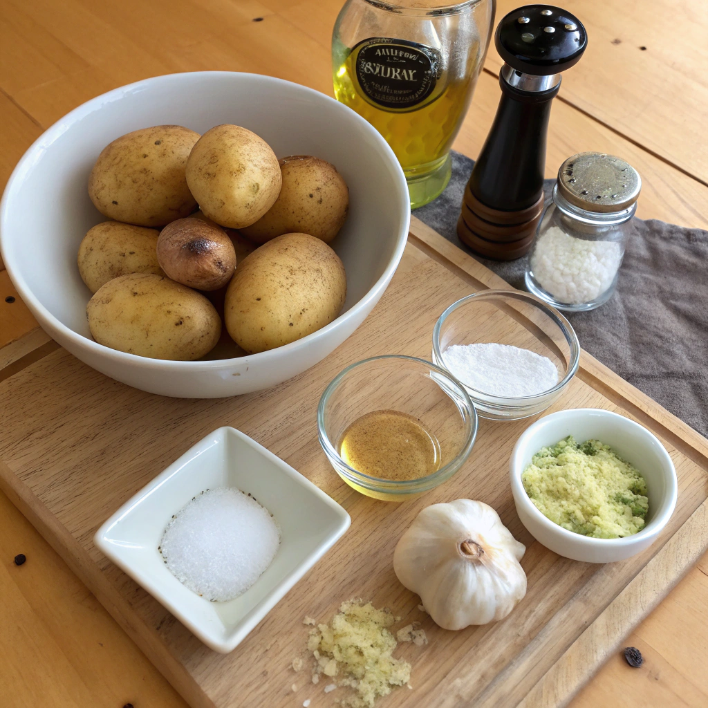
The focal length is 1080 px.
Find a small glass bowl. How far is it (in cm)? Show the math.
Pixel: (401, 397)
Opposite edges: (319, 406), (476, 429)
Size in pixels = √((476 - 319)² + (429 - 406)²) = 159 px
Real size ≈ 8.0 cm
Depth = focal length × real size / size in pixels = 1080 × 8.0 / 159 = 54.3 cm
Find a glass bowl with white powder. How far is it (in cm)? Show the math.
Pixel: (506, 352)
Opposite edges: (437, 322), (570, 379)
Size in pixels = √((570 - 437)² + (379 - 322)²) = 145 px
Real size ≈ 7.6 cm
Depth = focal length × real size / size in pixels = 1080 × 7.6 / 145 = 56.6 cm
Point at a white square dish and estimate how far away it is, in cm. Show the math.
Pixel: (246, 476)
Opposite edges: (115, 563), (333, 501)
Size in pixels = √((333 - 115)² + (563 - 501)²) = 227 px
Real size ≈ 10.2 cm
Depth = focal length × real size / size in pixels = 1080 × 10.2 / 227 = 48.5 cm
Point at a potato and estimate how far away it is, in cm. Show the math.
Pixel: (153, 319)
Opposite edges: (86, 305), (219, 331)
Size in pixels = √((219 - 86)² + (331 - 305)²) = 136 px
Real size ≈ 6.3 cm
Depth = focal length × real size / size in pixels = 1080 × 6.3 / 136 = 50.0 cm
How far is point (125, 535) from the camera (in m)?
0.47
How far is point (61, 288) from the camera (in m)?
0.54
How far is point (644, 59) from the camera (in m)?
0.79
